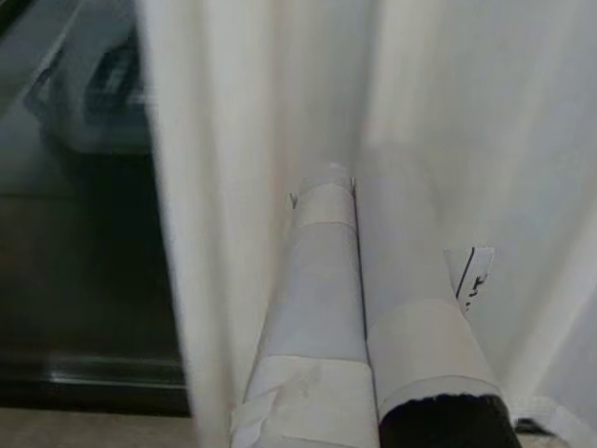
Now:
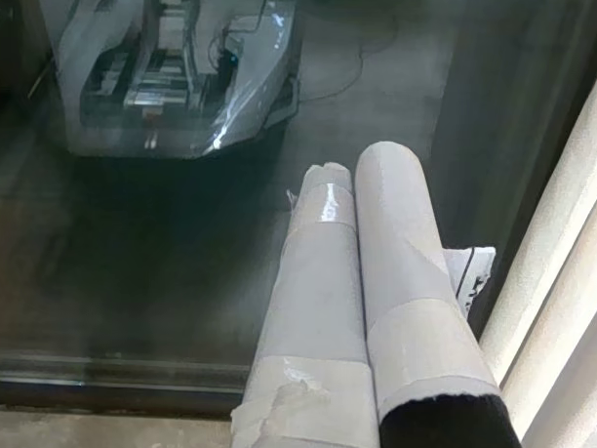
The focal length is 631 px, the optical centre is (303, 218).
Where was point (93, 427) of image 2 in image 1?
out of view
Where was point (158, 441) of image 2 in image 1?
out of view
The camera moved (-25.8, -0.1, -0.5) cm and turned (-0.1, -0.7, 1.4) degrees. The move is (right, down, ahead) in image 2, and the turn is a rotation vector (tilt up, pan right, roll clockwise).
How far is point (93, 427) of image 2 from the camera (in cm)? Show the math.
Same point in image 1: out of view, so can't triangulate
Depth ≈ 96.6 cm
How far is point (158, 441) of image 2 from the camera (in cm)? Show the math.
Same point in image 1: out of view, so can't triangulate
Depth ≈ 95.4 cm
